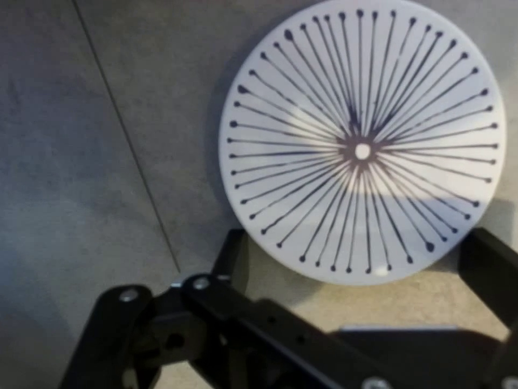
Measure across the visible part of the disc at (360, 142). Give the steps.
Actual size ≈ 10.2 cm
Edge pixels: (219, 142), (505, 142)
Size in pixels = 505 - 219 = 286 px
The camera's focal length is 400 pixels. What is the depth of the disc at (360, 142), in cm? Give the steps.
Distance from the camera = focal length · actual size / size in pixels = 400 · 10.2 / 286 = 14.3 cm
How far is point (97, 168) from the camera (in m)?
0.152
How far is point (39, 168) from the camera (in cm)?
15.2
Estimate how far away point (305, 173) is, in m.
0.146
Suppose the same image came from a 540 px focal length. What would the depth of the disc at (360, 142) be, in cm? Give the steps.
Distance from the camera = focal length · actual size / size in pixels = 540 · 10.2 / 286 = 19.3 cm
